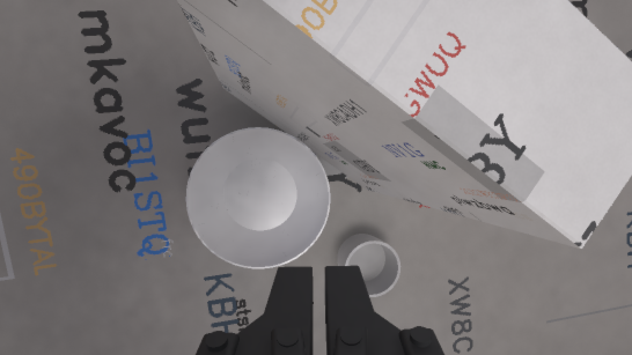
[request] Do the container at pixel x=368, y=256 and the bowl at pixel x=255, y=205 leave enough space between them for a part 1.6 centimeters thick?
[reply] Yep.
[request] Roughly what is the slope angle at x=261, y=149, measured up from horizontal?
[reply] 54 degrees.
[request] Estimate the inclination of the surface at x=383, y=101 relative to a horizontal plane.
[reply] 89 degrees.
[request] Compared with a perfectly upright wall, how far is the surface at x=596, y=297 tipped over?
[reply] 90 degrees.
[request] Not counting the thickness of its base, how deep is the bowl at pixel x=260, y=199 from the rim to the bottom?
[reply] 3.8 centimeters.
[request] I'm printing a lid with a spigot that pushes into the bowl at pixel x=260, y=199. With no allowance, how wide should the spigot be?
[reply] 9.6 centimeters.
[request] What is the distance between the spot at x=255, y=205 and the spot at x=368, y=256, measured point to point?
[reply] 10.2 centimeters.
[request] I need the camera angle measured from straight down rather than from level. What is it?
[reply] 8 degrees.
